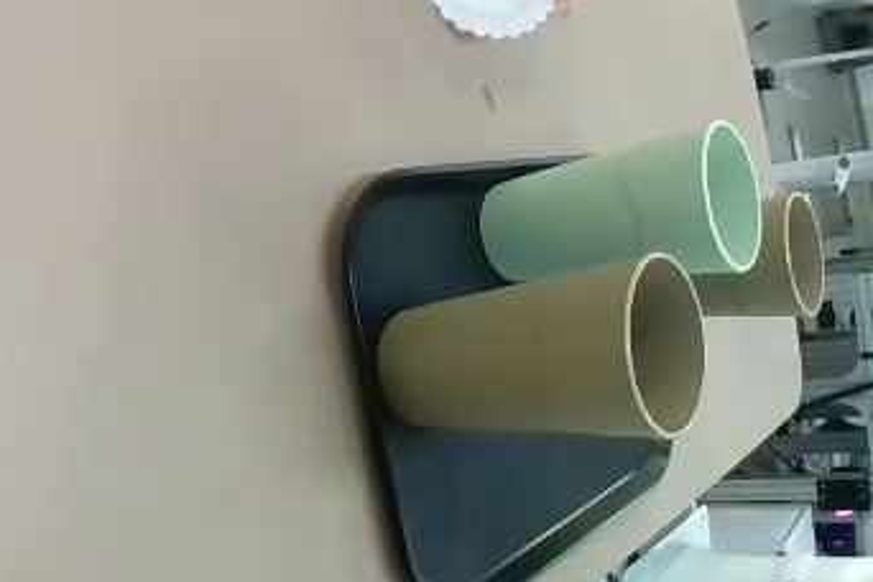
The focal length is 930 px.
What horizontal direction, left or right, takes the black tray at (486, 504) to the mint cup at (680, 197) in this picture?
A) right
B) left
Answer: A
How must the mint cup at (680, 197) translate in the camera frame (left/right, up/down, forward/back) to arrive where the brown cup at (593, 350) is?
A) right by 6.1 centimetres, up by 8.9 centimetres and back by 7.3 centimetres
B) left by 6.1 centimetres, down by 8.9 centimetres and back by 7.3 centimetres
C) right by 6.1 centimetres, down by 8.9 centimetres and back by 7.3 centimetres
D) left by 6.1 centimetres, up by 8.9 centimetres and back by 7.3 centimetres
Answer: B
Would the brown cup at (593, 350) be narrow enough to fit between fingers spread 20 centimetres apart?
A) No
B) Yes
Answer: B
